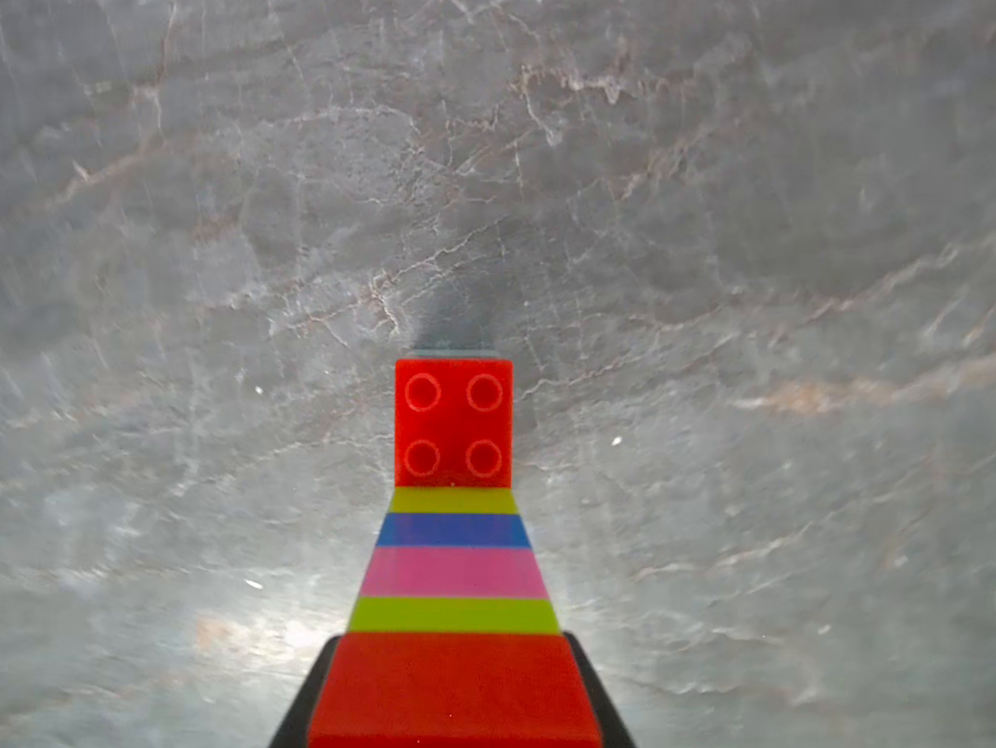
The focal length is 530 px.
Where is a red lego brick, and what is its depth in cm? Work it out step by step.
Position in the image: (451, 394)
Opposite edges: (395, 422), (511, 423)
Span in pixels = √((511 - 395)² + (423 - 422)²) = 116 px
True span ≈ 3.1 cm
Distance from the camera = focal length × true span / span in pixels = 530 × 3.1 / 116 = 14.2 cm
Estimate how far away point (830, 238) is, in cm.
18.7
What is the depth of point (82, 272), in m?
0.21
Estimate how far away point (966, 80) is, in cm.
18.1
